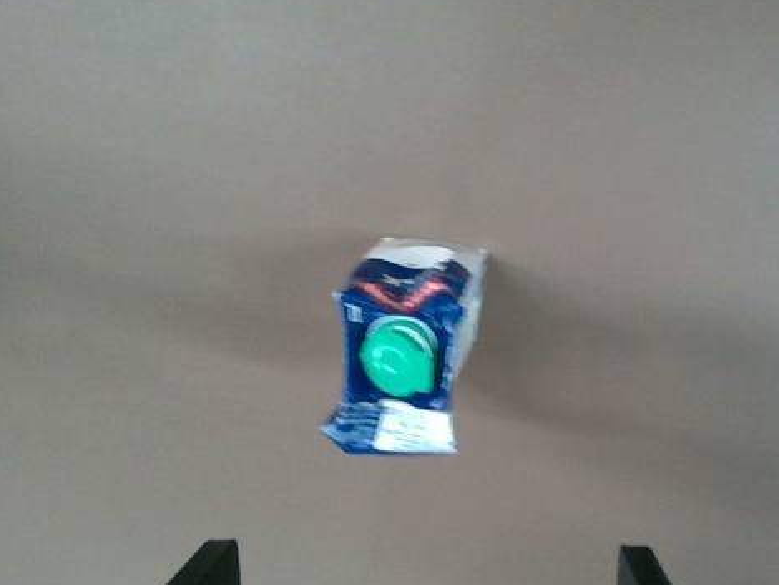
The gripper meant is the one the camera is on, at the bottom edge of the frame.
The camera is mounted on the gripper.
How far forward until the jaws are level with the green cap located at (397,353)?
The remaining forward travel before the fingers are even with the green cap located at (397,353) is 12.2 cm.
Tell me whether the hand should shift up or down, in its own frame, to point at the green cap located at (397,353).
In the gripper frame, pointing straight at the green cap located at (397,353) requires the gripper to move up.
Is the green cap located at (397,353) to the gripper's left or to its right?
The green cap located at (397,353) is positioned to the gripper's left.
